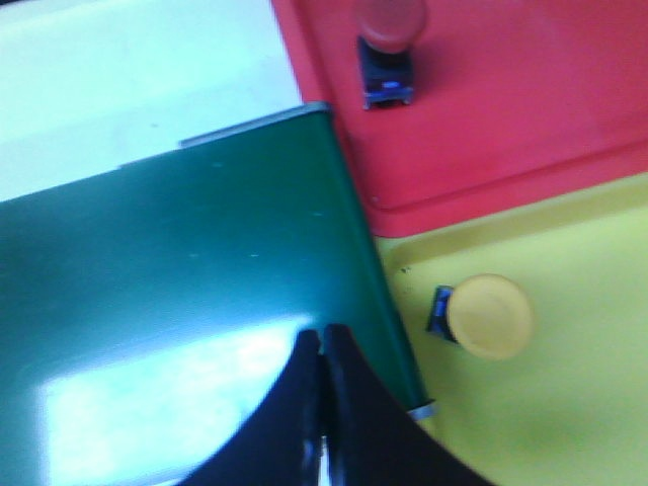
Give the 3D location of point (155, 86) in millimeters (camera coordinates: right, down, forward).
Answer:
(-112, -98, 338)

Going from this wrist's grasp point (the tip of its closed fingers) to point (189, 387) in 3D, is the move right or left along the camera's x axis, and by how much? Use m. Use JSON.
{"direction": "left", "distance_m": 0.062}

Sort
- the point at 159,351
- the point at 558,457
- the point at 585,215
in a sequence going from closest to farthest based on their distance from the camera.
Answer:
the point at 159,351
the point at 558,457
the point at 585,215

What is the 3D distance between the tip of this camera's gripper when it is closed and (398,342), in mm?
120

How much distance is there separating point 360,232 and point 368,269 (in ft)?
0.061

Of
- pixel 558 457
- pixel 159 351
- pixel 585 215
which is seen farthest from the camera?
pixel 585 215

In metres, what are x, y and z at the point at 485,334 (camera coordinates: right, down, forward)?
(0.073, 0.046, 0.221)

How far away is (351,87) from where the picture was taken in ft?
1.088

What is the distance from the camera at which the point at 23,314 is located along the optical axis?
235 millimetres

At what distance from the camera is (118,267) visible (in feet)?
0.785

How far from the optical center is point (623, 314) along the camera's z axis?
0.292 meters

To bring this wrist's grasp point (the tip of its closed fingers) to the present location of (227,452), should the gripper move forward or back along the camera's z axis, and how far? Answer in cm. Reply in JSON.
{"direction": "back", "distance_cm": 4.8}

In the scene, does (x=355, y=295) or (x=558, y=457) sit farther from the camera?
(x=558, y=457)

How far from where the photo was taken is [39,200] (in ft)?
0.808

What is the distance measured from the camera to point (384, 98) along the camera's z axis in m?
0.309

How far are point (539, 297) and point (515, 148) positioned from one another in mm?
94

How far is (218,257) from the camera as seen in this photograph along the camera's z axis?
240 millimetres

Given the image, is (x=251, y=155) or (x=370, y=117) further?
(x=370, y=117)

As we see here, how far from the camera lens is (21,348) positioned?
0.232 metres

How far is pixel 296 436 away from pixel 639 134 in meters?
0.330

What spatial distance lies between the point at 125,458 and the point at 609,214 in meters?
0.295

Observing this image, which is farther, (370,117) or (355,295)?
(370,117)

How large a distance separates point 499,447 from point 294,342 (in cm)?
14.0

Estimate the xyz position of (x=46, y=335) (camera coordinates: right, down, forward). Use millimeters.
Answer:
(-127, 48, 233)

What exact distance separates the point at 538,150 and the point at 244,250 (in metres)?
0.198

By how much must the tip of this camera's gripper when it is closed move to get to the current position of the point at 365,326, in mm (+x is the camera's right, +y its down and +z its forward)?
(17, 12, 115)

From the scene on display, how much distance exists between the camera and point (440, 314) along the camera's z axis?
265mm
